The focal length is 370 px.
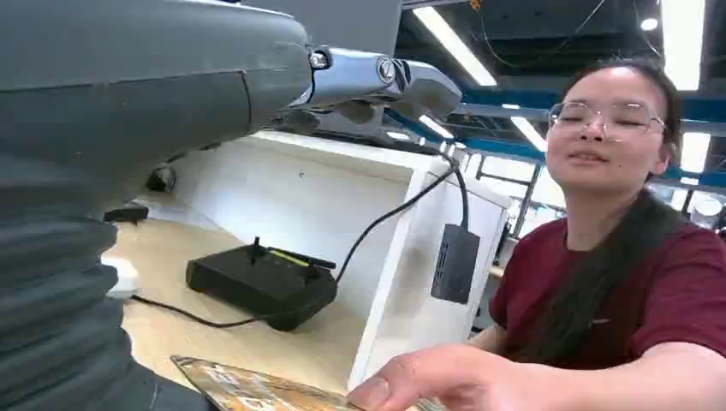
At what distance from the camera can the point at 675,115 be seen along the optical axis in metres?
0.47

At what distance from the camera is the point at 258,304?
0.48 meters

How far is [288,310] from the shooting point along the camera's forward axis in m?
0.48
